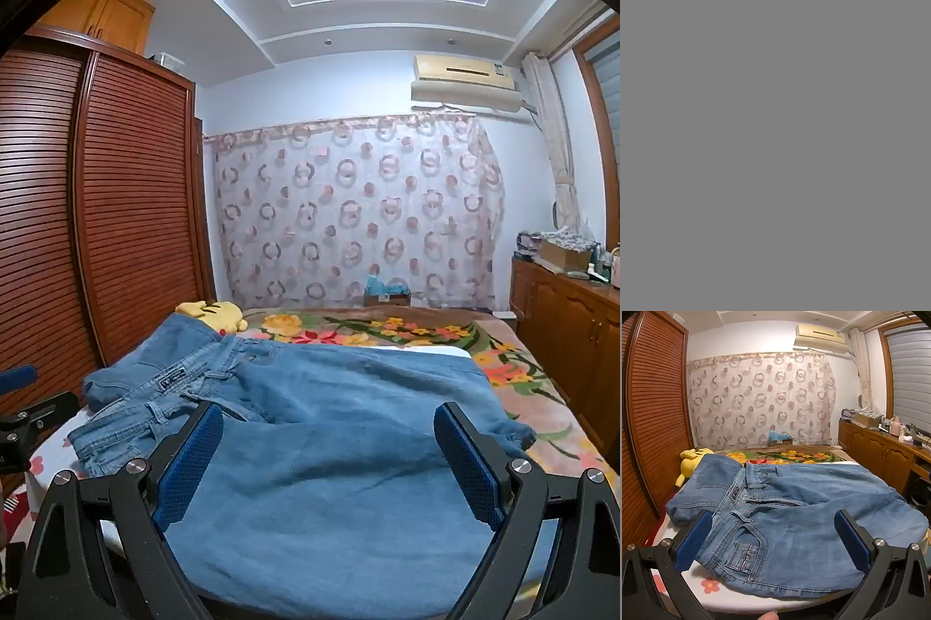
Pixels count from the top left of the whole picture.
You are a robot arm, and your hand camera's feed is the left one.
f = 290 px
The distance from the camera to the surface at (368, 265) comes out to 2.1 m.
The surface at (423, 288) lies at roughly 2.0 m from the camera.
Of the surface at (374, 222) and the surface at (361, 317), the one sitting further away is the surface at (374, 222).
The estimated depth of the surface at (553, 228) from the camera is 1.6 m.
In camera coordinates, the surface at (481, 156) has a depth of 1.6 m.
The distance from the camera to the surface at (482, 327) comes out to 1.2 m.
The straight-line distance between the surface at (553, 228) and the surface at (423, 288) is 1.1 m.
